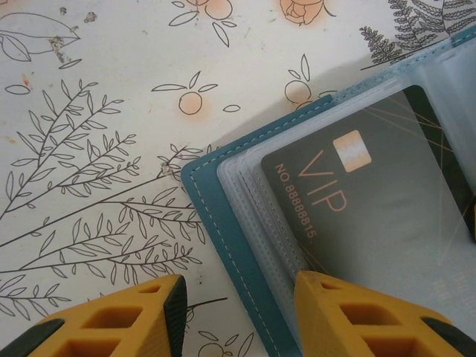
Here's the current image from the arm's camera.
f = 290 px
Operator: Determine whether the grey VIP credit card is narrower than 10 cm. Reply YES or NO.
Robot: YES
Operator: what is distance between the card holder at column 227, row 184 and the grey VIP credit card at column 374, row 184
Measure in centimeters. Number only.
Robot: 4.7
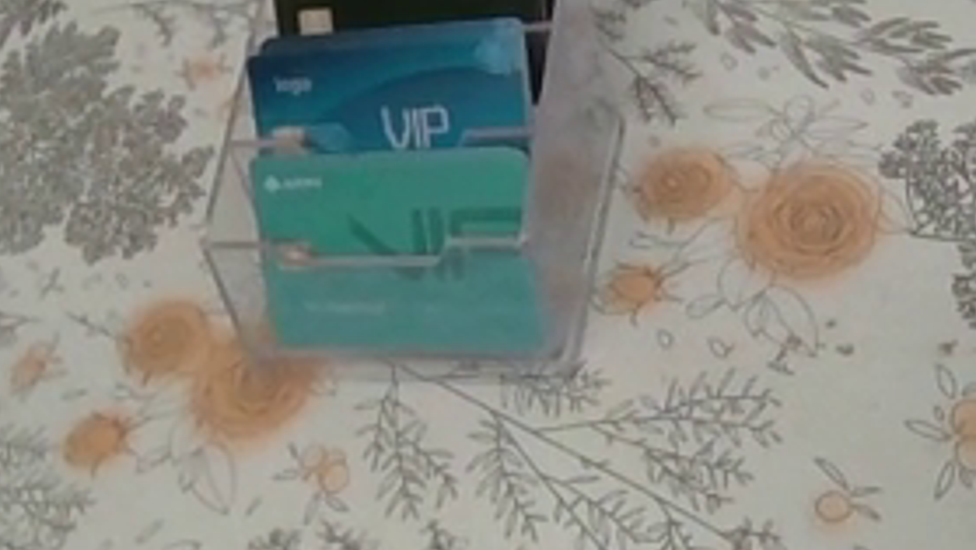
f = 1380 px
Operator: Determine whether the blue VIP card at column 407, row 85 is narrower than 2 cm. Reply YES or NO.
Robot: NO
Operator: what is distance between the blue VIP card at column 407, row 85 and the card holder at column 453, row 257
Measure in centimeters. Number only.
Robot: 5.5
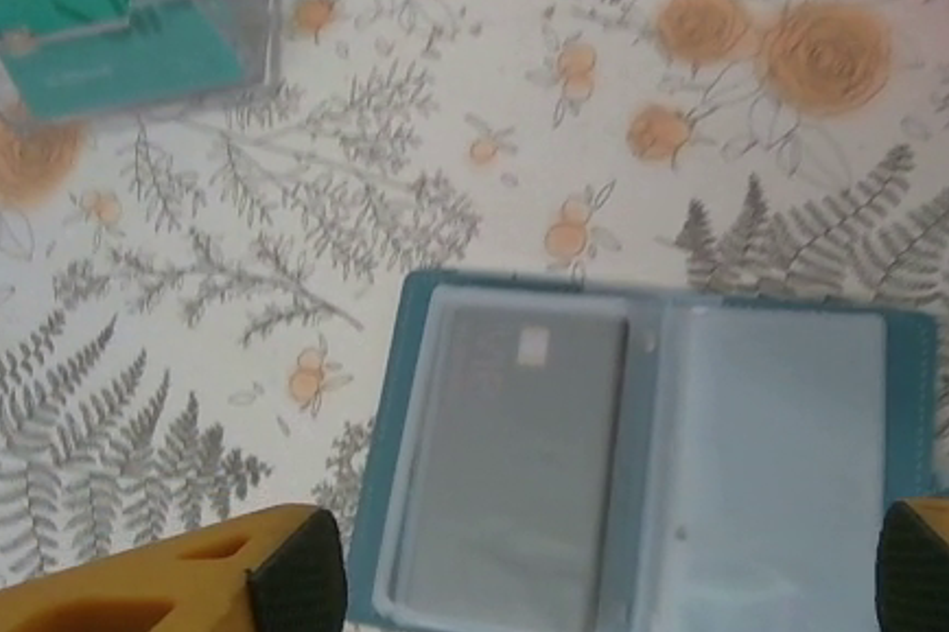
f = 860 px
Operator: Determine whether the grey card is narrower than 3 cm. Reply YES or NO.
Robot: NO
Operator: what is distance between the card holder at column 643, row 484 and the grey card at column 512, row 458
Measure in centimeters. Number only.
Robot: 3.7
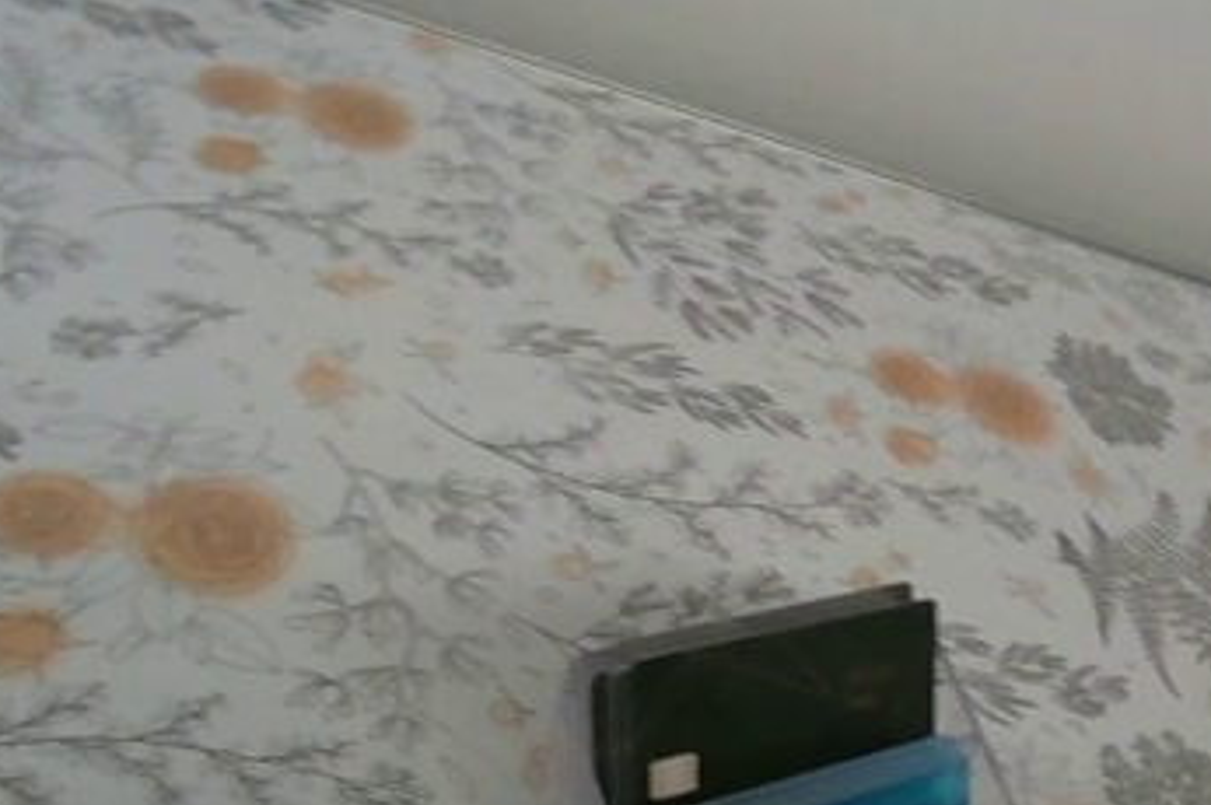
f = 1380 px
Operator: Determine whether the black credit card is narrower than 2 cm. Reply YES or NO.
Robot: NO
